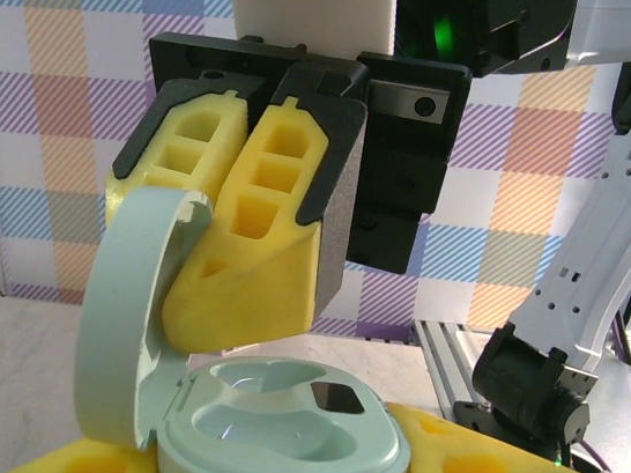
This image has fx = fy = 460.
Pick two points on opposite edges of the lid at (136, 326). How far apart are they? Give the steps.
True span: about 4.1 cm
Endpoints: (118, 444), (158, 187)
Span in the image = sqrt((158 - 118)^2 + (444 - 187)^2) = 260 px
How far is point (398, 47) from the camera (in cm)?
19.1
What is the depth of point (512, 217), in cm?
67.4
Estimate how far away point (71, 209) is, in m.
0.747
